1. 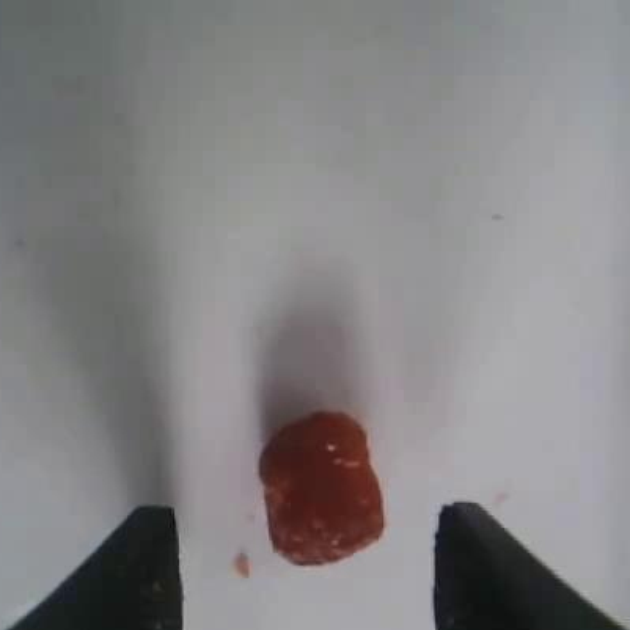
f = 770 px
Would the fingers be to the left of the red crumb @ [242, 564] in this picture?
No.

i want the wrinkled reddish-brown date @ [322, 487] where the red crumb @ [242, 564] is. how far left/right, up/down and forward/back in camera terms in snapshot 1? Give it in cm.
left 1.4, down 1.7, forward 1.8

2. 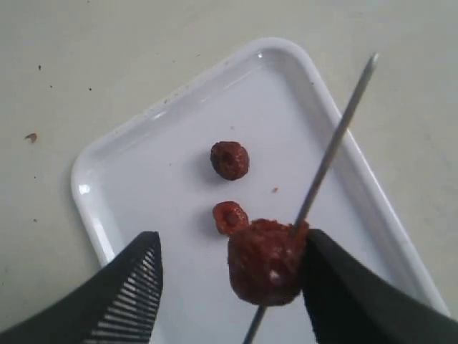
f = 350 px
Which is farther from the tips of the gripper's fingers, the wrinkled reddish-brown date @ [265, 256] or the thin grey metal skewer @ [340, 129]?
thin grey metal skewer

